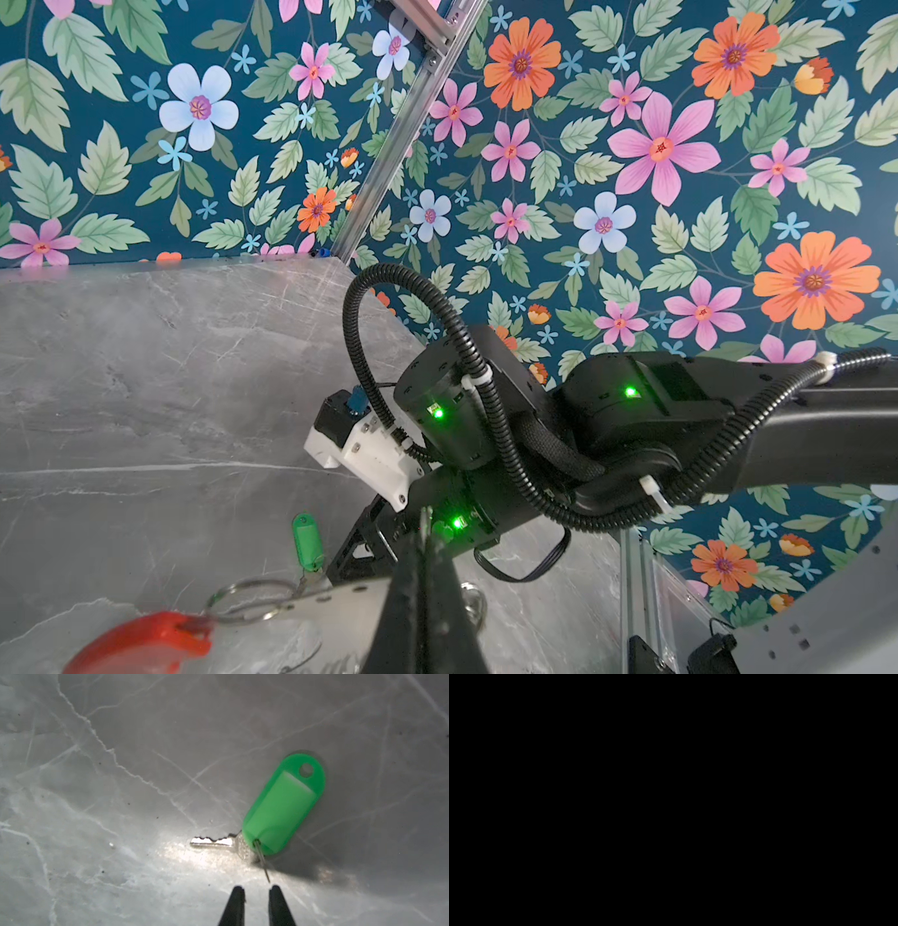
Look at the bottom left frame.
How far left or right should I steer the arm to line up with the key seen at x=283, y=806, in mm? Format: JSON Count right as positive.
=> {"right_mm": 14}
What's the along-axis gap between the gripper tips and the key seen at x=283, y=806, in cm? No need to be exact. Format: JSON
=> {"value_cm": 2}
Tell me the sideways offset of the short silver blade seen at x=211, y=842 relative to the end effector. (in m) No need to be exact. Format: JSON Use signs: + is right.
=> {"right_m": -0.02}
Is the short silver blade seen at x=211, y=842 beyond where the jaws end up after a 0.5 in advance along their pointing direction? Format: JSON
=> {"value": true}
